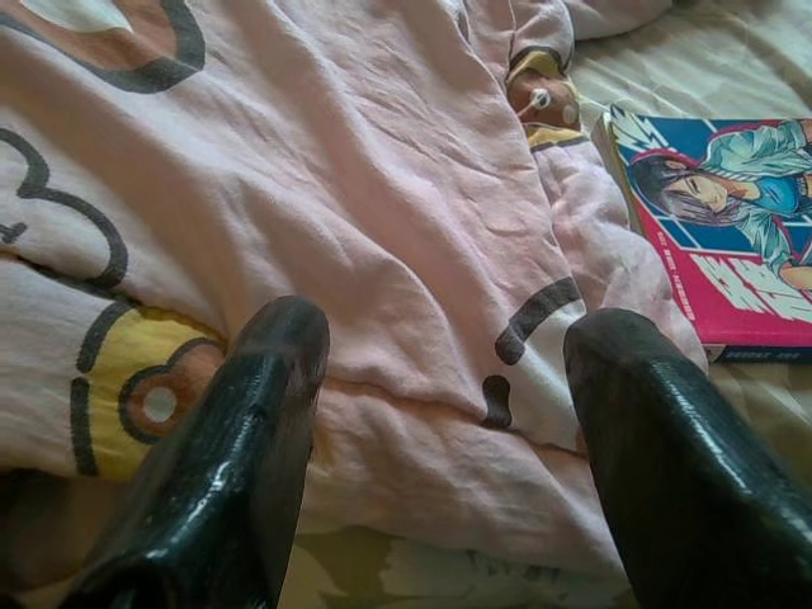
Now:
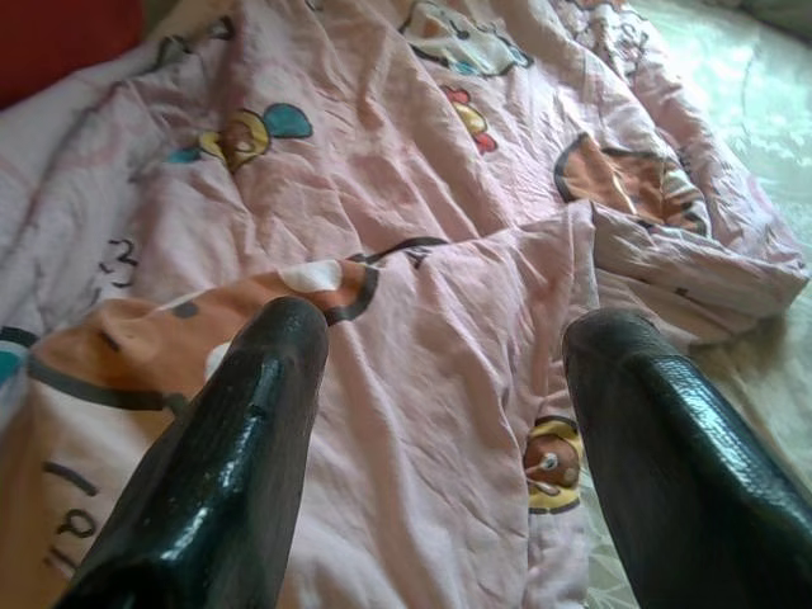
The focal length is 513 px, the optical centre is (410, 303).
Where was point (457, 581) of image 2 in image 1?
[458, 222]
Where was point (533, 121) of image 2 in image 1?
out of view
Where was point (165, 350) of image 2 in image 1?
out of view
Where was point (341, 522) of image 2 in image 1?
[274, 161]
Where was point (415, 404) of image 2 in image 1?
[346, 47]
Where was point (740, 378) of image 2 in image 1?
[738, 22]
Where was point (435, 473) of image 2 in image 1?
[396, 119]
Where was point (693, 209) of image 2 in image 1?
out of view
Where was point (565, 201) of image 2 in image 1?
out of view
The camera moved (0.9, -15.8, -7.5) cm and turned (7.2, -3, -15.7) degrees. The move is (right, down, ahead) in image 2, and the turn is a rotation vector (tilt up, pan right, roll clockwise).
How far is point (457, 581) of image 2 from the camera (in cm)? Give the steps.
Match in image 1: (458, 222)
Lens distortion: small
With the camera's turn undone = (458, 222) rotated by (-7.2, 3, 15.7) degrees = (496, 306)
Disparity in y = 306 - 581 = -275 px
Pixels from centre = 306 - 303 = 3 px
Depth = (focal length · move down - pixels from centre · move ahead) / disparity = (513 · (-15.8) - 3 · (-7.5)) / (-275) = (-8105.4 - (-22.5)) / (-275) = -8082.9 / (-275) = 29.4 cm
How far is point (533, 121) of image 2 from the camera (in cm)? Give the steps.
Match in image 1: out of view, so can't triangulate
Depth by eye ≈ 64.7 cm
